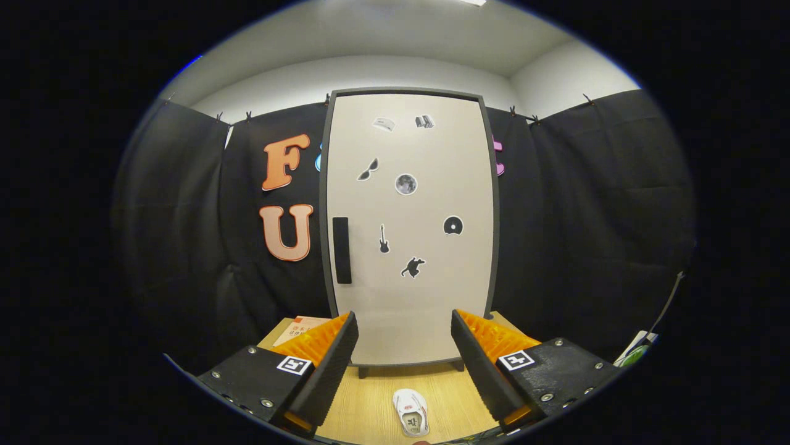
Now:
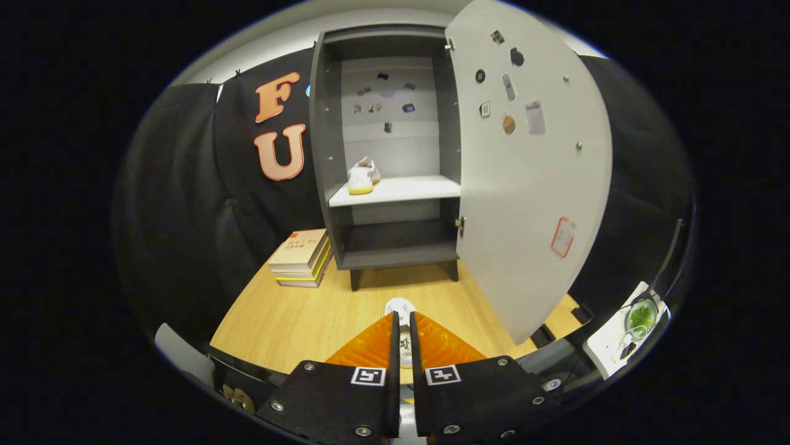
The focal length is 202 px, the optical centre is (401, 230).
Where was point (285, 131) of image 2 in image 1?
[292, 209]
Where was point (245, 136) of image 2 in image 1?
[252, 201]
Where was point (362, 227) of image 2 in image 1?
hidden
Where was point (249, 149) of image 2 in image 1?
[255, 217]
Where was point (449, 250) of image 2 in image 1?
hidden
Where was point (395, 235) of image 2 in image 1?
hidden
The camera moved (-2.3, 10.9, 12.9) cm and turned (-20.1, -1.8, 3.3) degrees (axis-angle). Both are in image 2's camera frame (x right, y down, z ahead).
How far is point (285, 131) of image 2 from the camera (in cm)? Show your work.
Match in image 1: (292, 209)
Lens distortion: too large to triangulate
Estimated depth ≈ 73.9 cm
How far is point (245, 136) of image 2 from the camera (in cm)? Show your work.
Match in image 1: (252, 201)
Lens distortion: too large to triangulate
Estimated depth ≈ 71.2 cm
